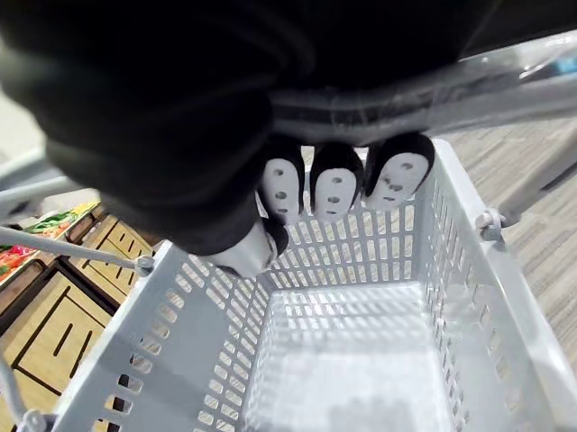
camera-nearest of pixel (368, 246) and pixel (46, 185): Pixel (46, 185).
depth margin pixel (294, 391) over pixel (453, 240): 5 inches.
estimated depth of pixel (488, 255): 5 inches.
